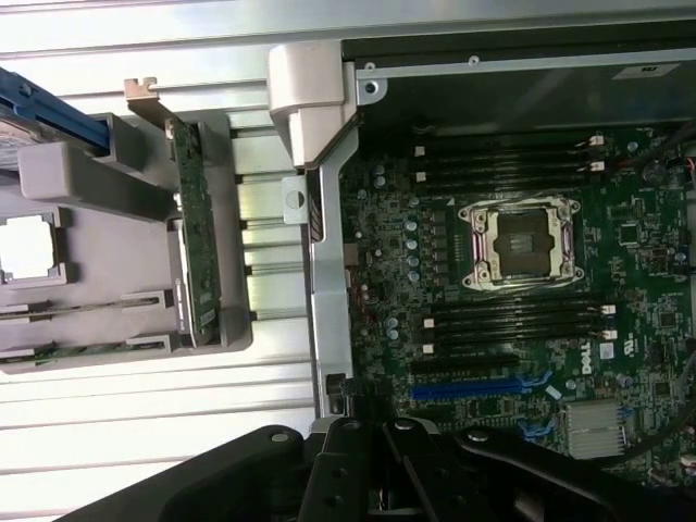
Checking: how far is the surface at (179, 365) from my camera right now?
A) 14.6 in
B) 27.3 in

A

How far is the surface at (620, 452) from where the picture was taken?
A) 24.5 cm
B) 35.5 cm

B

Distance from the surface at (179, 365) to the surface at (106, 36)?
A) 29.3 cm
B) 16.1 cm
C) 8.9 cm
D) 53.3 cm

A

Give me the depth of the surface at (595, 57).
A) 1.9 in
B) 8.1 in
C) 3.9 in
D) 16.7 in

B

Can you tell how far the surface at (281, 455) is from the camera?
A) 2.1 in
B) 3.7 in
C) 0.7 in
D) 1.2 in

B

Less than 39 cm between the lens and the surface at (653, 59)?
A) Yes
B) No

A

